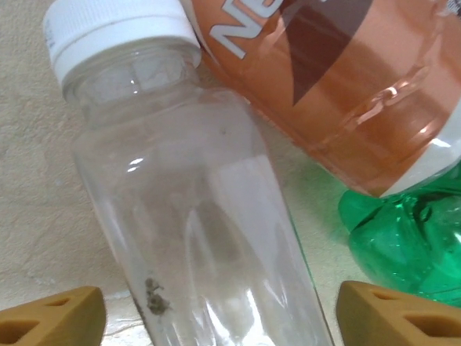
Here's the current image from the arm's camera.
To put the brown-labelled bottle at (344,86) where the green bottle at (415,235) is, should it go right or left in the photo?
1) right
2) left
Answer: 1)
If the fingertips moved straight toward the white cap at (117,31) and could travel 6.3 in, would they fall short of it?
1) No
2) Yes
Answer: 1)
